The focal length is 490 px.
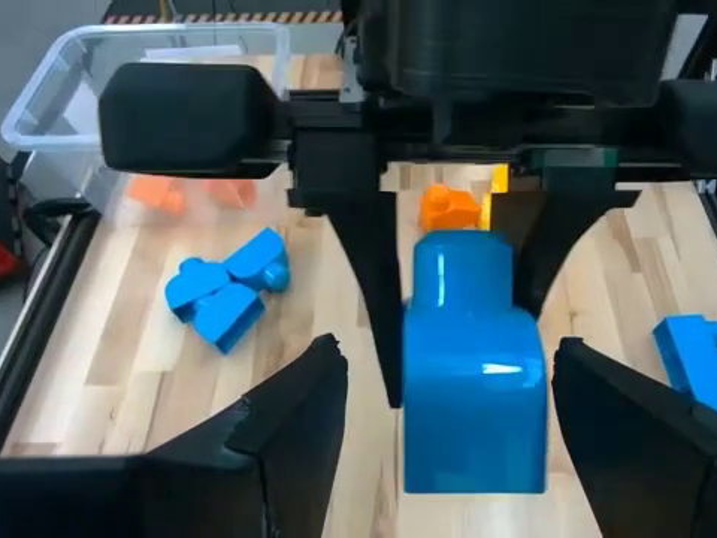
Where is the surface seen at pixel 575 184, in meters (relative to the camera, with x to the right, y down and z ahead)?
(0.062, -0.024, 0.133)

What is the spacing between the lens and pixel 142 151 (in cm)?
12.2

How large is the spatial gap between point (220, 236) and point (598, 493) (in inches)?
21.41

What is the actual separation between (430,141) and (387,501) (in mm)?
353

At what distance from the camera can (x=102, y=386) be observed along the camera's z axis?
1.616 ft

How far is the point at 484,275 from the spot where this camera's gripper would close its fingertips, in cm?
2.6

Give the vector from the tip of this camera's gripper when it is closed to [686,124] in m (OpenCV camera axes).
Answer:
(0.066, -0.059, 0.012)

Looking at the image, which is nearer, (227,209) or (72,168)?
(72,168)

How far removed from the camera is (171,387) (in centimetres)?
48.4

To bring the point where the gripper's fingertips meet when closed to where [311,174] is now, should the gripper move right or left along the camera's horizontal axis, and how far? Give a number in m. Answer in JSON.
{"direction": "left", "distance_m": 0.034}

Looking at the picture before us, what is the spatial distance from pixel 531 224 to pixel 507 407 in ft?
0.197

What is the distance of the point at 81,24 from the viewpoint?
2.448m

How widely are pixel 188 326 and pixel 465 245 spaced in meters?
0.450

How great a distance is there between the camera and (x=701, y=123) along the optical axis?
119mm

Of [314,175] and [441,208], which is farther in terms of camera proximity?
[441,208]

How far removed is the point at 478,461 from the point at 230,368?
16.43 inches

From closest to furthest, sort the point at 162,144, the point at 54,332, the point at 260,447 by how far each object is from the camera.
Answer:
1. the point at 260,447
2. the point at 162,144
3. the point at 54,332

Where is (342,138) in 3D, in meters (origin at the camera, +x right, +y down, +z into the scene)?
(-0.004, -0.035, 0.131)

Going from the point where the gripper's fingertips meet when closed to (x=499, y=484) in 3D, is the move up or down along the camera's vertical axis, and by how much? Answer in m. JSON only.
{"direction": "down", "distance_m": 0.028}

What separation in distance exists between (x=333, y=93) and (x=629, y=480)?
68.3cm

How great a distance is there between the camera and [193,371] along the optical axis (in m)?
0.491

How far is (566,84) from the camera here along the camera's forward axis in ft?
0.263

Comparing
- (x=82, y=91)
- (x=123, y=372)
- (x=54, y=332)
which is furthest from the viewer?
(x=82, y=91)

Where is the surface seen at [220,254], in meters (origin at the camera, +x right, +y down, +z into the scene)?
(-0.154, -0.016, 0.565)

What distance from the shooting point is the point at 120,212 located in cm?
59.0

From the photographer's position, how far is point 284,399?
0.247 feet
